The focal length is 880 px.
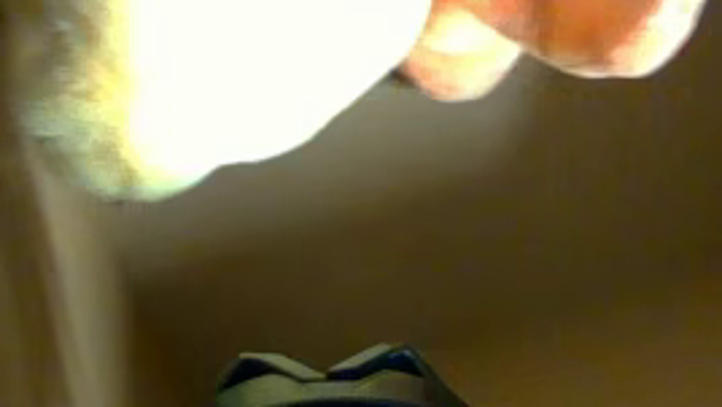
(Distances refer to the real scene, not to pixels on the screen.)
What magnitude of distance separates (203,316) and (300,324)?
22mm

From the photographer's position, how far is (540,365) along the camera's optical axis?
0.614ft

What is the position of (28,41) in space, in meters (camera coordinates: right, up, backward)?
(-0.045, 0.022, -0.119)

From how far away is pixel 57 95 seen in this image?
0.388ft

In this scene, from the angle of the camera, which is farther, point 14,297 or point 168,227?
point 168,227

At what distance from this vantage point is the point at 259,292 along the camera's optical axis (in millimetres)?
194

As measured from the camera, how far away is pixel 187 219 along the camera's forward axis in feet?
0.610

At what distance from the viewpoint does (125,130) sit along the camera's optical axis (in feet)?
0.389

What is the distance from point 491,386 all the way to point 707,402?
0.143 feet

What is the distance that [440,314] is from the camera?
200mm

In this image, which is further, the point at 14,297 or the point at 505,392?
the point at 505,392

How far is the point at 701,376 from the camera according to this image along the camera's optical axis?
168mm

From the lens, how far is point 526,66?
0.601 feet

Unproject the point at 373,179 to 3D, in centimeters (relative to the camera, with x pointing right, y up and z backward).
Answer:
(0.2, 0.5, -18.8)

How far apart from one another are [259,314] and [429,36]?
3.28 inches

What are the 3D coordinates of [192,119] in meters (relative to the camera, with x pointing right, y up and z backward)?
(-0.023, 0.011, -0.119)

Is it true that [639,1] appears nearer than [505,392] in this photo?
Yes

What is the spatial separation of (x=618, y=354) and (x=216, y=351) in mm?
88

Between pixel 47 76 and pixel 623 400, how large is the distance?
0.392 ft

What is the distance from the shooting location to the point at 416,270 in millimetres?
196

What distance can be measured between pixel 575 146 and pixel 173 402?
10.3 centimetres
